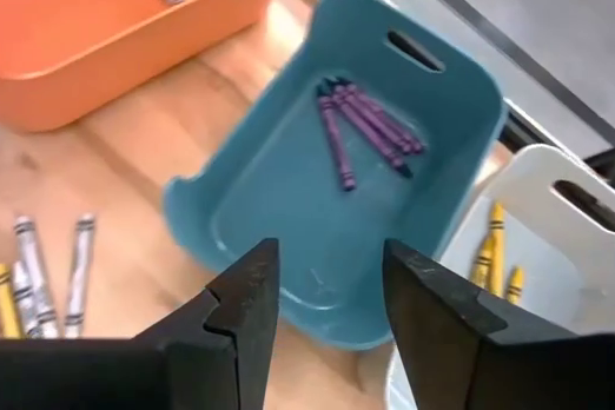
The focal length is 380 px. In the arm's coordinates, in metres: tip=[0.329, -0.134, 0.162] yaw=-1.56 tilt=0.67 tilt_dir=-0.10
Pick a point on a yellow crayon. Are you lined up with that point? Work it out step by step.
Yellow crayon: pixel (0, 269)
Going straight down, the gripper lands at: (296, 295)
Gap right in the picture ≈ -0.191 m
Gap up in the picture ≈ 0.013 m
Picture right, in the arm's axes = (cos(yaw), sin(yaw)) = (cos(-1.56), sin(-1.56)) = (0.011, -1.000)
Picture up, in the arm's axes = (-sin(yaw), cos(yaw)) = (1.000, 0.011)
Move = gap right · picture right + gap up · picture up = -0.191 · (0.011, -1.000) + 0.013 · (1.000, 0.011) = (0.011, 0.191) m
Target = tip + move = (0.329, -0.134) + (0.011, 0.191) = (0.340, 0.057) m
Length of the move = √(0.011² + 0.191²) = 0.191 m
Lined up (within 0.02 m)? 0.191 ≥ 0.02, so no
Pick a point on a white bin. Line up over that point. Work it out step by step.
White bin: pixel (602, 273)
Going straight down, the gripper lands at: (296, 295)
Gap right in the picture ≈ 0.224 m
Gap up in the picture ≈ 0.017 m
Picture right, in the arm's axes = (cos(yaw), sin(yaw)) = (cos(-1.56), sin(-1.56)) = (0.011, -1.000)
Picture up, in the arm's axes = (-sin(yaw), cos(yaw)) = (1.000, 0.011)
Move = gap right · picture right + gap up · picture up = 0.224 · (0.011, -1.000) + 0.017 · (1.000, 0.011) = (0.019, -0.224) m
Target = tip + move = (0.329, -0.134) + (0.019, -0.224) = (0.348, -0.358) m
Length of the move = √(0.019² + (-0.224)²) = 0.225 m
Lined up before moving (within 0.02 m)? 0.225 ≥ 0.02, so no
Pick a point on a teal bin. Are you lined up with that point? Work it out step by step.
Teal bin: pixel (264, 192)
Going straight down, the gripper lands at: (296, 295)
Gap right in the picture ≈ -0.025 m
Gap up in the picture ≈ 0.073 m
Picture right, in the arm's axes = (cos(yaw), sin(yaw)) = (cos(-1.56), sin(-1.56)) = (0.011, -1.000)
Picture up, in the arm's axes = (-sin(yaw), cos(yaw)) = (1.000, 0.011)
Move = gap right · picture right + gap up · picture up = -0.025 · (0.011, -1.000) + 0.073 · (1.000, 0.011) = (0.073, 0.026) m
Target = tip + move = (0.329, -0.134) + (0.073, 0.026) = (0.402, -0.108) m
Length of the move = √(0.073² + 0.026²) = 0.077 m
Lined up (within 0.02 m)? 0.077 ≥ 0.02, so no
